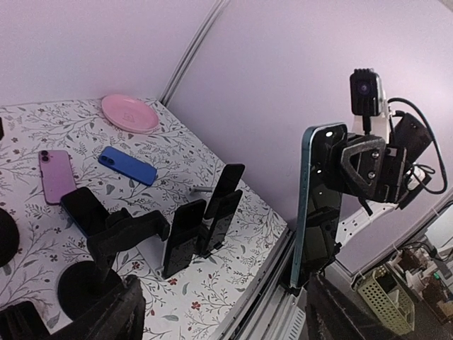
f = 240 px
**Determine how far the end effector tips are from the black round-base phone stand at (78, 293).**
12.2 inches

